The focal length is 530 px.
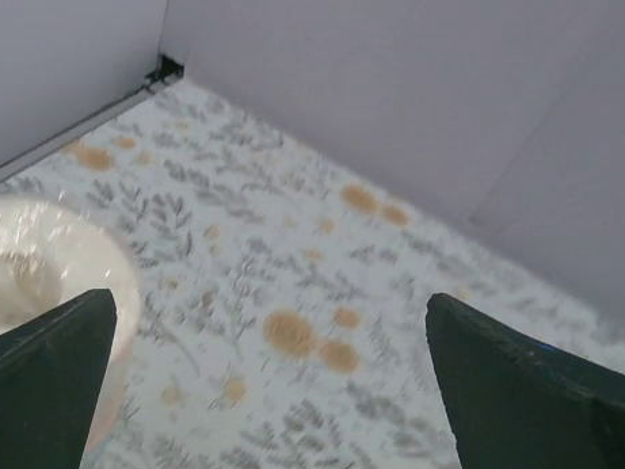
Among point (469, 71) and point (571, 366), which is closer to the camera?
point (571, 366)

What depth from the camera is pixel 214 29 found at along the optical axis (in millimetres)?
575

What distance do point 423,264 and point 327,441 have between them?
0.727 feet

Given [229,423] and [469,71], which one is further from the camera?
[469,71]

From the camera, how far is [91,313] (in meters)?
0.129

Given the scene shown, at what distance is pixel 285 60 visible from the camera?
0.567 metres

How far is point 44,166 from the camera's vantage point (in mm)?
415

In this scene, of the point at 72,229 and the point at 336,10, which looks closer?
the point at 72,229

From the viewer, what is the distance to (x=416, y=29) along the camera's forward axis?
50.9cm

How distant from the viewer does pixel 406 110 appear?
0.551 metres

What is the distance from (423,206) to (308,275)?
0.210m

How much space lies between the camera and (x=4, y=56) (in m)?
0.391

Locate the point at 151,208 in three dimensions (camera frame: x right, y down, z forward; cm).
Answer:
(-13.2, -2.2, 42.8)

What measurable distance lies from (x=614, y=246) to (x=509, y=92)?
19.1cm

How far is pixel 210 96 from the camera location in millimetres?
583

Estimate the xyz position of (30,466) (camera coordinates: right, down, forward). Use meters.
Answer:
(-0.053, 0.044, 0.096)

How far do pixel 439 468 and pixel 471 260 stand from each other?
24.0 centimetres

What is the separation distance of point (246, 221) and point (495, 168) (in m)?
0.265

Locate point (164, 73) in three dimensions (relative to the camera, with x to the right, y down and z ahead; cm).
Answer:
(-17.7, -19.2, 62.6)

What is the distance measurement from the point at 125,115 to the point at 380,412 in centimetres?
35.4

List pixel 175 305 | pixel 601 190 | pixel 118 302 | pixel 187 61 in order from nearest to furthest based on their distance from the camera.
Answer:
pixel 118 302 → pixel 175 305 → pixel 601 190 → pixel 187 61

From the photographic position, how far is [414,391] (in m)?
0.397

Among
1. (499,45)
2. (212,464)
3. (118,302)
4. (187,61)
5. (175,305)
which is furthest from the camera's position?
(187,61)
